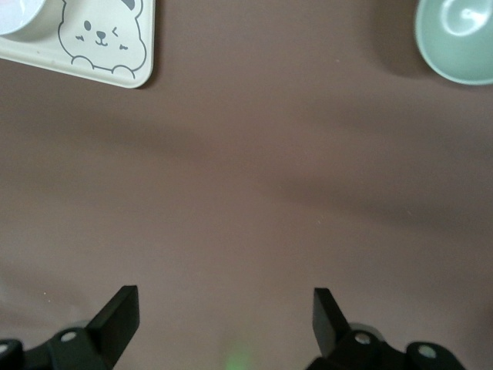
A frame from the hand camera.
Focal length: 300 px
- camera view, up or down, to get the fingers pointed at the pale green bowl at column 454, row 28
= up
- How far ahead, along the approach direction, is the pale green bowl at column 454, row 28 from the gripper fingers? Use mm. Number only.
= 149
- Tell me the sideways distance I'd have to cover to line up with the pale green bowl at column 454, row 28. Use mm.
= 215 right
